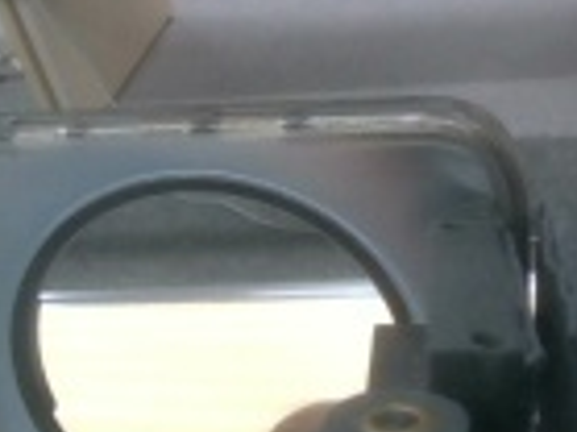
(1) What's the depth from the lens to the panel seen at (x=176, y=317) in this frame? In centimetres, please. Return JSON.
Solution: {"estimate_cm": 43}
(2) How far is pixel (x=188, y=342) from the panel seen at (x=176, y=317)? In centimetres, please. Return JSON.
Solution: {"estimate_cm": 2}
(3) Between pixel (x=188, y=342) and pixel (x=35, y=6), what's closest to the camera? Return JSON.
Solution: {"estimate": "pixel (x=188, y=342)"}
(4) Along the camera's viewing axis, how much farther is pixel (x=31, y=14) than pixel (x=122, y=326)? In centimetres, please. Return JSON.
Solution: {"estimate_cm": 126}
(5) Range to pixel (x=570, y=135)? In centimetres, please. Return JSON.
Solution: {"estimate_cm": 156}
